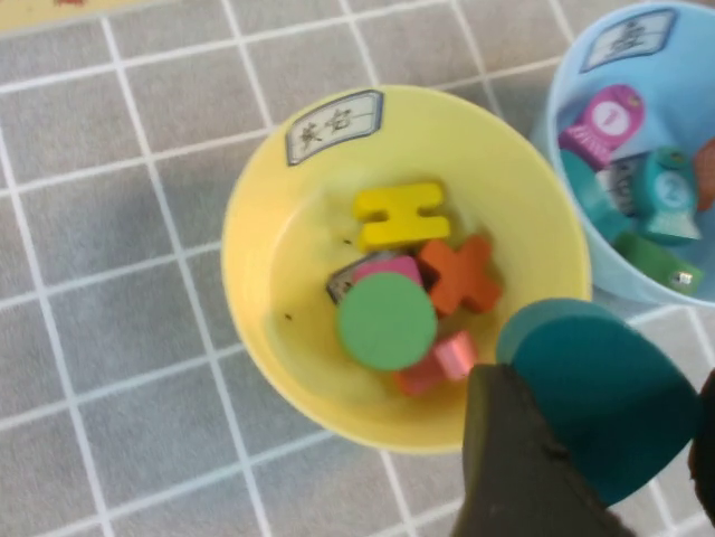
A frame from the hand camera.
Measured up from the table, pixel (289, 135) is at 4.5 cm.
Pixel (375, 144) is 2.4 cm above the table.
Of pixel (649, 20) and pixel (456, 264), pixel (456, 264) is lower.
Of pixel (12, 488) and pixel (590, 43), pixel (590, 43) is higher.
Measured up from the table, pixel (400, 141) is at 2.6 cm.
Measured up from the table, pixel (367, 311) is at 2.0 cm.
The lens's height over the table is 24.3 cm.
